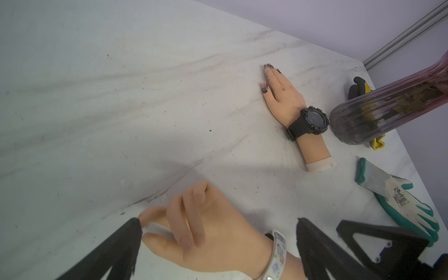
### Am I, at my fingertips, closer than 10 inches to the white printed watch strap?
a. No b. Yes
b

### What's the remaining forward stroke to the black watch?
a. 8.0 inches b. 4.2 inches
a

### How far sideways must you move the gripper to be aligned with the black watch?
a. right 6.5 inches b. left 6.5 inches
a

